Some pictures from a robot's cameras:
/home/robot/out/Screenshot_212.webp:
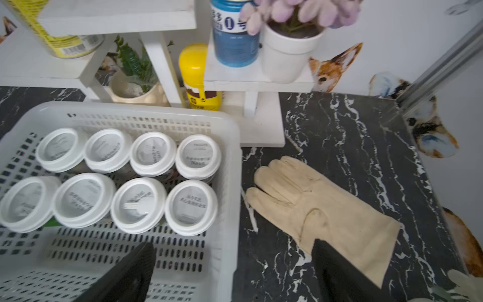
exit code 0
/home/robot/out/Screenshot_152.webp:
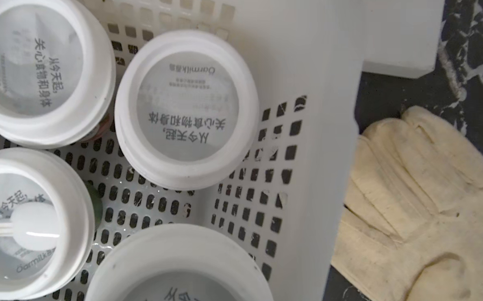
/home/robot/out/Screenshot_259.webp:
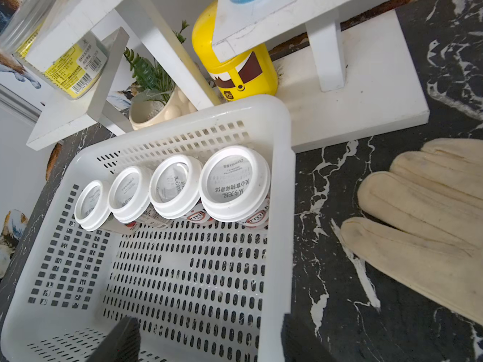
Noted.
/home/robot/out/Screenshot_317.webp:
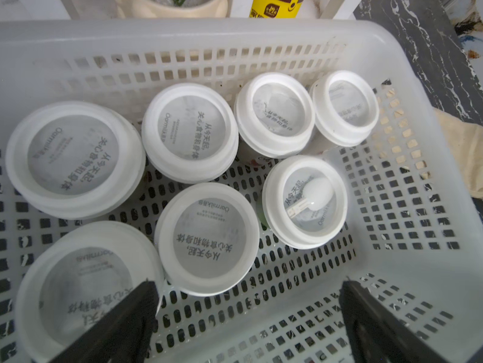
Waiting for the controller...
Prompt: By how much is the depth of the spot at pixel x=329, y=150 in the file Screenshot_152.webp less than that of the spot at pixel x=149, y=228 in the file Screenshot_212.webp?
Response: 4.3 in

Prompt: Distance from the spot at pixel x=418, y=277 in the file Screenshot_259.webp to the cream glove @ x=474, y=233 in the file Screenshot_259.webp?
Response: 2.0 in

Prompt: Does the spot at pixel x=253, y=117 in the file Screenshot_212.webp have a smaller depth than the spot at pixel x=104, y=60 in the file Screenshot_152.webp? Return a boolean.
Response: false

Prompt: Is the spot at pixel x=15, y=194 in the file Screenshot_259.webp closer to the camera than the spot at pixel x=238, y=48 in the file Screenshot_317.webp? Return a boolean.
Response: false

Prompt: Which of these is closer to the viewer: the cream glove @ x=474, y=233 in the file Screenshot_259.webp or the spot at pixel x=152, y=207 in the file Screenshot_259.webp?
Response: the cream glove @ x=474, y=233 in the file Screenshot_259.webp

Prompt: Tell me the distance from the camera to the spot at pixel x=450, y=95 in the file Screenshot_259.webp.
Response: 10.5 in

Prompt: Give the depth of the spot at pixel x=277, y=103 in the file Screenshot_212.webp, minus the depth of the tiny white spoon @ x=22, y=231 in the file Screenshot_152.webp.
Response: 11.4 in

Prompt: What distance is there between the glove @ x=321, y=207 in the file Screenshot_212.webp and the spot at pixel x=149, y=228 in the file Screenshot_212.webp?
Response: 11.3 in

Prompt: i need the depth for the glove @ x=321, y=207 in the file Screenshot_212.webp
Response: 12.1 in

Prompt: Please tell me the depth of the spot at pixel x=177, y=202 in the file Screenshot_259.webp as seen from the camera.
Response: 9.8 in

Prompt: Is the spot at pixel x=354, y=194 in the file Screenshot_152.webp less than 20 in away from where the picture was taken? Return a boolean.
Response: true

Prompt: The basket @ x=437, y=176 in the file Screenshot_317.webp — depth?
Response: 6.9 in

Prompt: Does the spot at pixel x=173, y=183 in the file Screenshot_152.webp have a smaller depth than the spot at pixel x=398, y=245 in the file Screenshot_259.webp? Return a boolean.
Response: true

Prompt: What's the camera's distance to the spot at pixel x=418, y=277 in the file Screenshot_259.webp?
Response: 8.2 in

